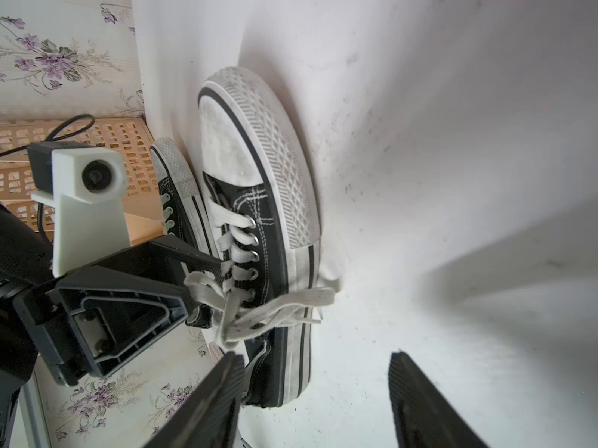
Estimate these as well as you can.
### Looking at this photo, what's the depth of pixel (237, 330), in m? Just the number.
0.162

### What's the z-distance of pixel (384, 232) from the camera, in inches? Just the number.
4.5

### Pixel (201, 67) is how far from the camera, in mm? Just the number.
225

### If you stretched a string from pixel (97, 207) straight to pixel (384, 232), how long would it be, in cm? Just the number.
20.4

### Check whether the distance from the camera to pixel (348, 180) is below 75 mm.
no

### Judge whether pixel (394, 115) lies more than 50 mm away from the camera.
yes

